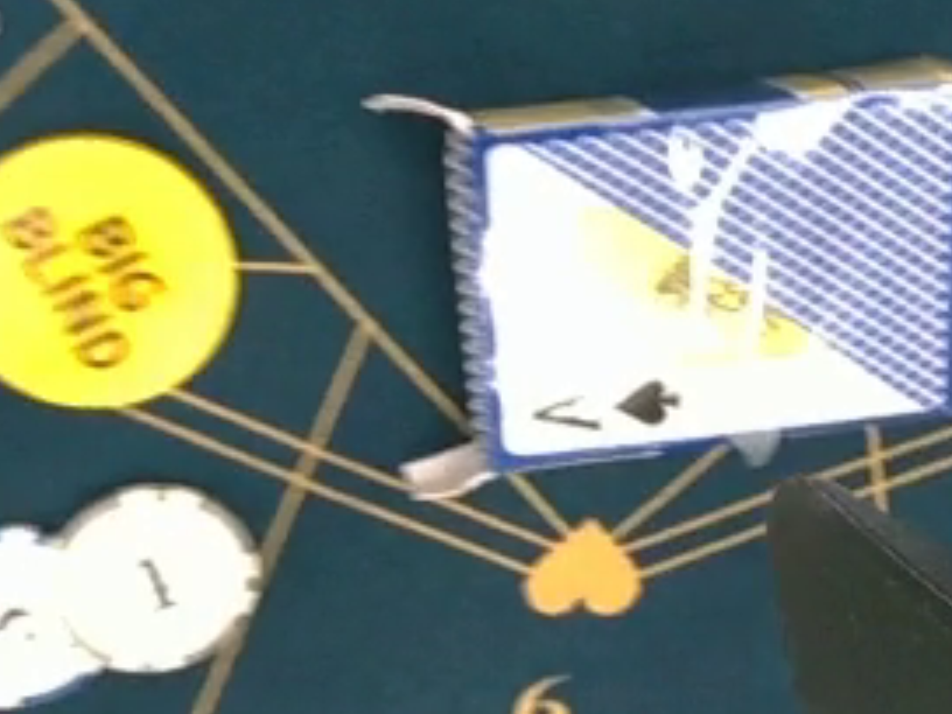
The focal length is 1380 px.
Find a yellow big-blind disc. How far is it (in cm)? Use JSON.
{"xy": [85, 271], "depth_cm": 24.5}
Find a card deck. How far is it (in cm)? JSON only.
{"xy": [719, 271], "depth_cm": 24.7}
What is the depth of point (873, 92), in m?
0.238
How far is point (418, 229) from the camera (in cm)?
25.6
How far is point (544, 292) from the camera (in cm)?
24.5
